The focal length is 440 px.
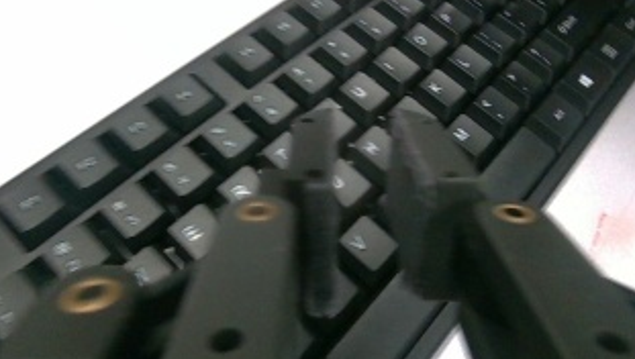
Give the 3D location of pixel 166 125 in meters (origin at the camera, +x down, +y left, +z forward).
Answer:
(-0.018, 0.050, 0.148)

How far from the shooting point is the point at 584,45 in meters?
0.189

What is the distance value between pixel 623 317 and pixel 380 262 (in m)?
0.079

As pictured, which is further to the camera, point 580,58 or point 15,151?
point 580,58

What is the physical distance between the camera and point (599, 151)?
18.2 cm

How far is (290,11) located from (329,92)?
1.62 inches

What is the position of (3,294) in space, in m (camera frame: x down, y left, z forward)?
(0.031, 0.083, 0.118)

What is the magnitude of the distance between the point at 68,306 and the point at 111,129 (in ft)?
0.312

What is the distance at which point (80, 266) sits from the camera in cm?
12.3

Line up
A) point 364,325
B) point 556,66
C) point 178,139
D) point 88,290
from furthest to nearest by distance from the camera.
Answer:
point 556,66, point 178,139, point 364,325, point 88,290

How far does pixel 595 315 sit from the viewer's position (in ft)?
0.182

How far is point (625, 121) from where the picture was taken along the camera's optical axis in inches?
7.55

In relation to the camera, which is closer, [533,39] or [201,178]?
[201,178]

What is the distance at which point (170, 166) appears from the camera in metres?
0.140

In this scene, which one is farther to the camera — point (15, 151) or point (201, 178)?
point (15, 151)

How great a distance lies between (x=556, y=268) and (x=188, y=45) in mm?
170

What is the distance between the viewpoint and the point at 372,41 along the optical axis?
17.2 cm

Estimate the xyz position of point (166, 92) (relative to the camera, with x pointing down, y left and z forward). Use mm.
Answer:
(-29, 51, 151)

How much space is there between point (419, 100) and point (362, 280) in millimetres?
72

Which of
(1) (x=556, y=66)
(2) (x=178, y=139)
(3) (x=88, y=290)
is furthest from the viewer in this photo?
(1) (x=556, y=66)

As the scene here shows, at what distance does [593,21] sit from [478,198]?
16.0cm

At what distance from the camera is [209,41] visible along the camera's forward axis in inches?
7.60

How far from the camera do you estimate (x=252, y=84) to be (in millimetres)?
160
